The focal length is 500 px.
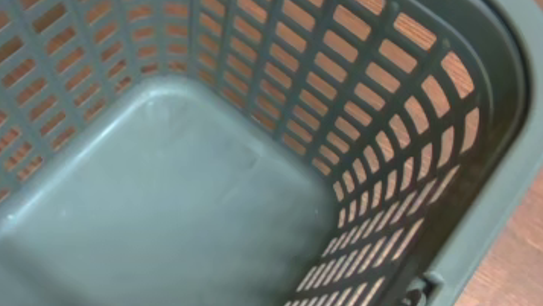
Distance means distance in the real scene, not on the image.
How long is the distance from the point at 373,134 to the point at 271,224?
13.9 centimetres

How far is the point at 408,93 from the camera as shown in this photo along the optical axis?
0.990 ft

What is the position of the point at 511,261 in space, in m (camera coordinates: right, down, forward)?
(0.246, 0.110, 0.489)

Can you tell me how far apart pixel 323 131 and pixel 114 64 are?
18.7 centimetres

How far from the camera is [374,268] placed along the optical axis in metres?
0.244

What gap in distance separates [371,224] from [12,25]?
262 mm

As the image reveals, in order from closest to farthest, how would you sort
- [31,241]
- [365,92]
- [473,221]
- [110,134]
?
[473,221] → [365,92] → [31,241] → [110,134]

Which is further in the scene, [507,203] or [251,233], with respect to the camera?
[251,233]

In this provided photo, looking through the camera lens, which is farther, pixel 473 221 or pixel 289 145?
pixel 289 145

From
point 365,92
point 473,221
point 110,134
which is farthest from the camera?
point 110,134

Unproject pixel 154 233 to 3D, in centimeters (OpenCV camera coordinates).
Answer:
(-10.3, 7.1, 43.5)

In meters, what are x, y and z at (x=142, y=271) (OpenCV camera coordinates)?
(-0.111, 0.102, 0.421)

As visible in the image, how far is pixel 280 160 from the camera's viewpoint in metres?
0.472

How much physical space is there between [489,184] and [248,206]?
0.285m

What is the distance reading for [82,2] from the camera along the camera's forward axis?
13.96 inches

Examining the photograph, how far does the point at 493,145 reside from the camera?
0.705 feet

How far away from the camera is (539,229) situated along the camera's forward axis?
508 millimetres

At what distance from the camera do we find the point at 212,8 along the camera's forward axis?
1.355 feet

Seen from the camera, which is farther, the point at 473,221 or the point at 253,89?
the point at 253,89

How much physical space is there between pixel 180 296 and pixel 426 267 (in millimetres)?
283

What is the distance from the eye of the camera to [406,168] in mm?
359

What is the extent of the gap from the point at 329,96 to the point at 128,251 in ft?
0.709

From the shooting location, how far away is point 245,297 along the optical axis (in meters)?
0.421
